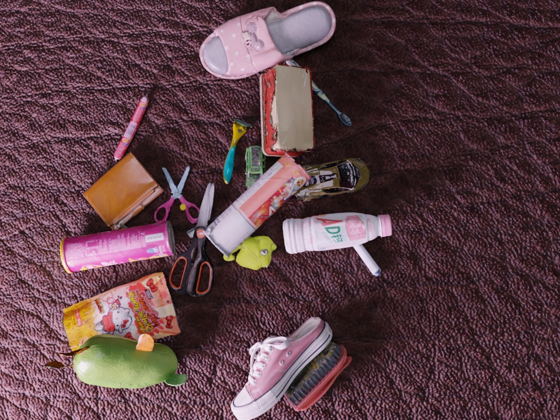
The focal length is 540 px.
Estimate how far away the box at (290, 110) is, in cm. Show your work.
Edge pixels: (288, 65), (290, 155)
Actual span parallel to the image plane ~ 17.3 cm
Apparent span = sqrt((290 - 288)**2 + (155 - 65)**2) = 90 px
Depth = focal length * actual span / apparent span = 540 * 17.3 / 90 = 103.8 cm
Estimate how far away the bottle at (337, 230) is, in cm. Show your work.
Edge pixels: (283, 237), (391, 224)
Actual span parallel to the image plane ~ 20.4 cm
Apparent span = sqrt((391 - 283)**2 + (237 - 224)**2) = 109 px
Depth = focal length * actual span / apparent span = 540 * 20.4 / 109 = 101.1 cm
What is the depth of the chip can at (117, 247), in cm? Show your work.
Edge pixels: (60, 255), (174, 236)
Actual span parallel to the image plane ~ 22.4 cm
Apparent span = sqrt((174 - 60)**2 + (255 - 236)**2) = 116 px
Depth = focal length * actual span / apparent span = 540 * 22.4 / 116 = 104.3 cm
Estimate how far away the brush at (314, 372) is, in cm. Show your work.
Edge pixels: (290, 404), (345, 348)
Actual span parallel to the image plane ~ 14.9 cm
Apparent span = sqrt((345 - 290)**2 + (404 - 348)**2) = 78 px
Depth = focal length * actual span / apparent span = 540 * 14.9 / 78 = 103.2 cm
